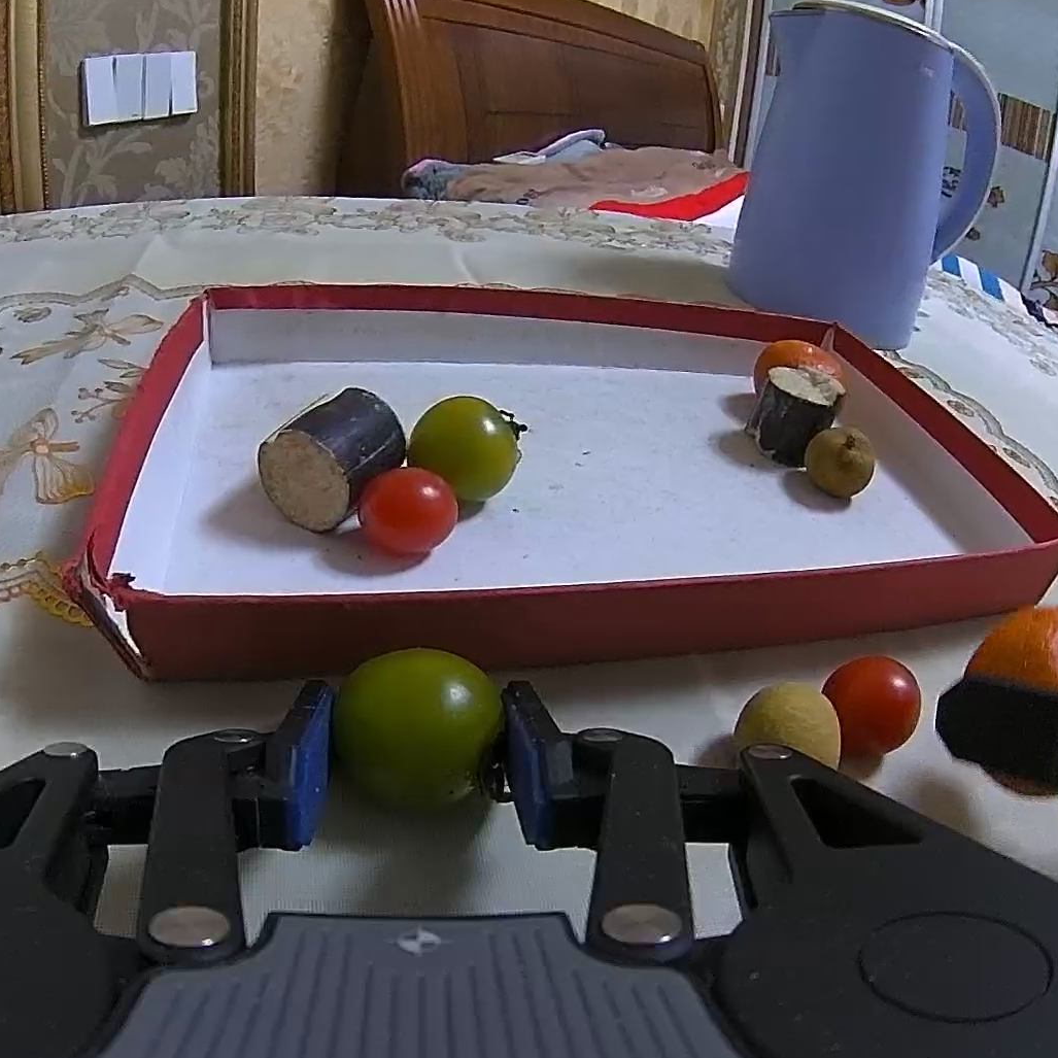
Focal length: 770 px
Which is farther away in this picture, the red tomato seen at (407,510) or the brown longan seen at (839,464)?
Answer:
brown longan
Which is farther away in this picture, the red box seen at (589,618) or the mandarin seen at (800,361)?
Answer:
mandarin
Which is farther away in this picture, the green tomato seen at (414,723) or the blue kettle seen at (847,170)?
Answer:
blue kettle
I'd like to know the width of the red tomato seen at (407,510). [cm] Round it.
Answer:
3
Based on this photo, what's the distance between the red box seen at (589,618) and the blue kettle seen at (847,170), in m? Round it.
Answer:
0.42
